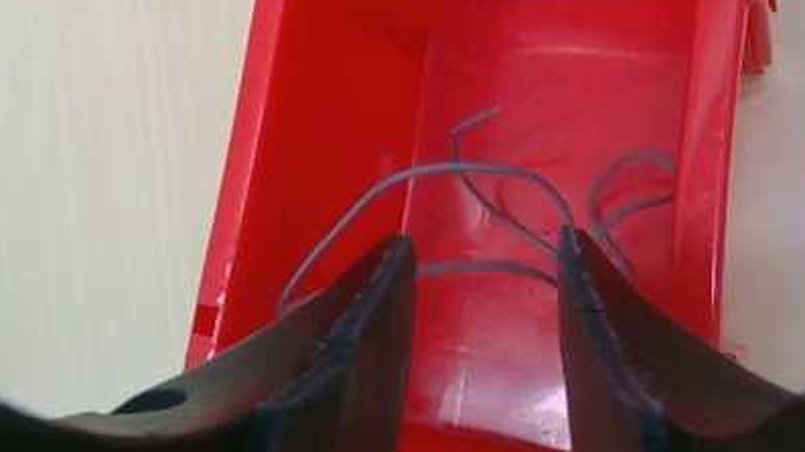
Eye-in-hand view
How far forward of the tool tip is the red bin at (337,43), along the tool axis?
Answer: The red bin at (337,43): 8.1 centimetres.
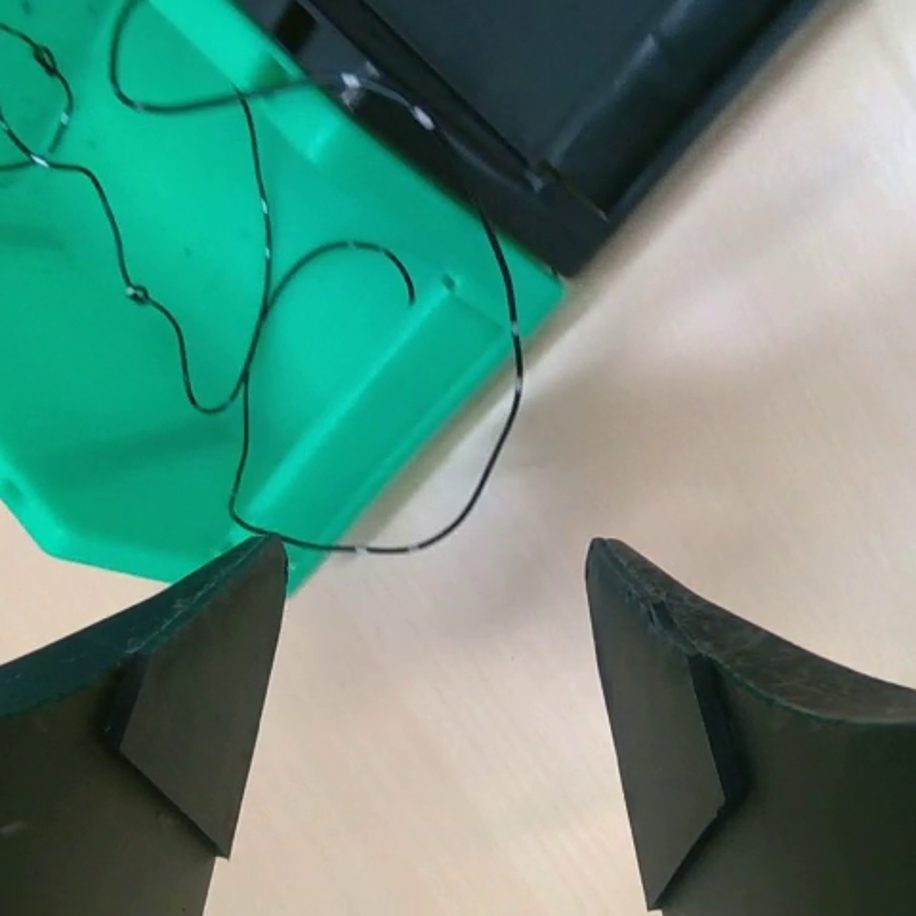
How far forward of the tool tip is the green bin at (77,516), along the tool axis?
Answer: The green bin at (77,516): 2.3 centimetres.
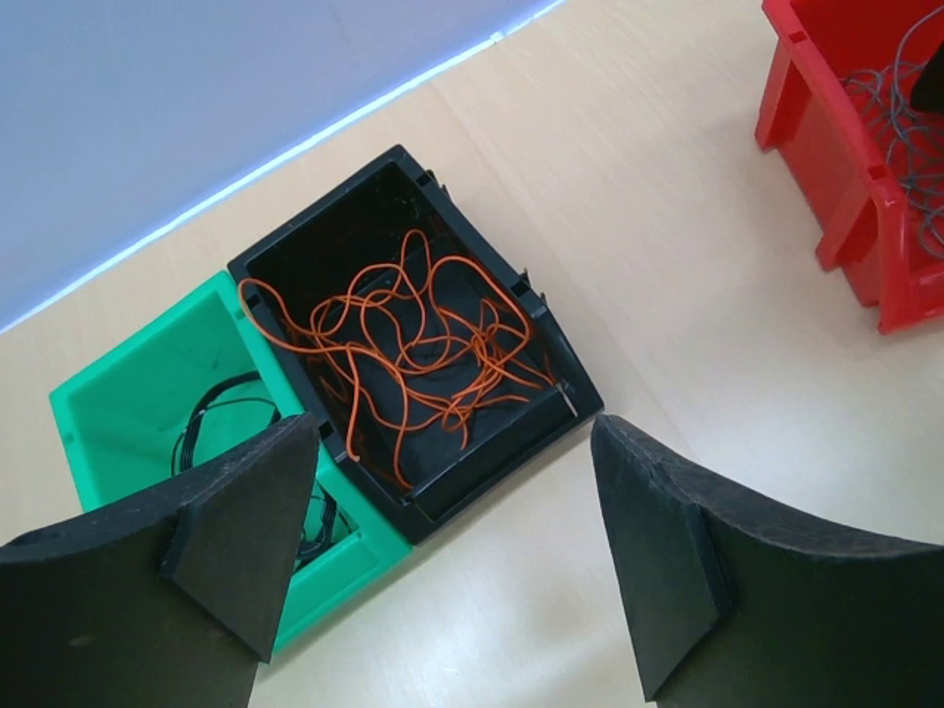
How far forward of the tool tip is the green bin at (118,413), along the tool axis?
Answer: The green bin at (118,413): 10.9 centimetres.
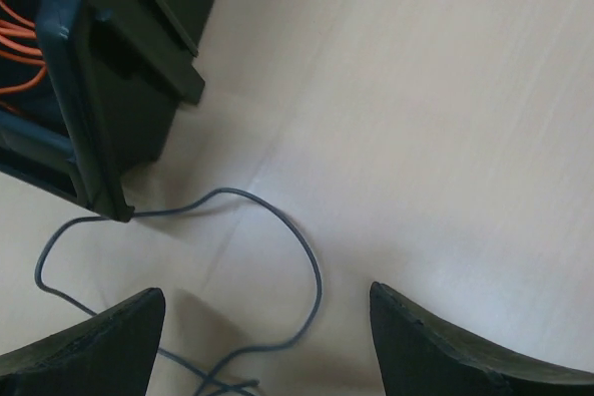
How far forward of the tool tip is the black box at (122,100), along the tool axis?
Answer: The black box at (122,100): 2.6 centimetres.
